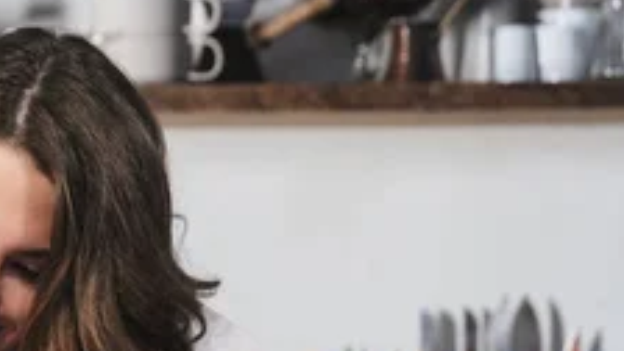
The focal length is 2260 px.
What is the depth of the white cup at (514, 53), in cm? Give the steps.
Endpoints: (514, 23), (514, 83)
Physical size: about 9.5 cm
Apparent size = 83 - 23 = 60 px
Distance from the camera = focal length * physical size / apparent size = 2260 * 9.5 / 60 = 357.8 cm
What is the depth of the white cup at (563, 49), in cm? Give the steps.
Endpoints: (562, 23), (562, 83)
Physical size: about 9.2 cm
Apparent size = 83 - 23 = 60 px
Distance from the camera = focal length * physical size / apparent size = 2260 * 9.2 / 60 = 346.5 cm
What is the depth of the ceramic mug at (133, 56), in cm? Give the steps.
Endpoints: (93, 43), (184, 45)
Physical size: about 14.3 cm
Apparent size = sqrt((184 - 93)^2 + (45 - 43)^2) = 91 px
Distance from the camera = focal length * physical size / apparent size = 2260 * 14.3 / 91 = 355.1 cm
